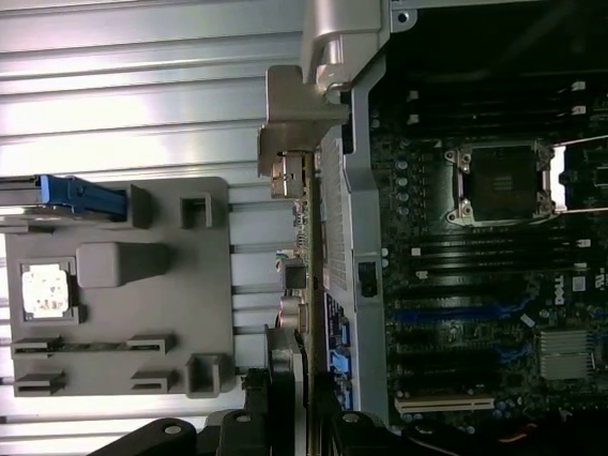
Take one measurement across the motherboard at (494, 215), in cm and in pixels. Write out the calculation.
Actual size ≈ 30.4 cm
Endpoints: (489, 84), (502, 418)
Apparent size = √((502 − 489)² + (418 − 84)²) = 334 px
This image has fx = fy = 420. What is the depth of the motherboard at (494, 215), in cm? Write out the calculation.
Distance from the camera = focal length × actual size / apparent size = 420 × 30.4 / 334 = 38.2 cm
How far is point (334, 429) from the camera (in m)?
0.105
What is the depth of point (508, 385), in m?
0.386
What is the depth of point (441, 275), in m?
0.382
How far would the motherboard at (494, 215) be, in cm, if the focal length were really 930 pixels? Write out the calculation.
Distance from the camera = focal length × actual size / apparent size = 930 × 30.4 / 334 = 84.6 cm
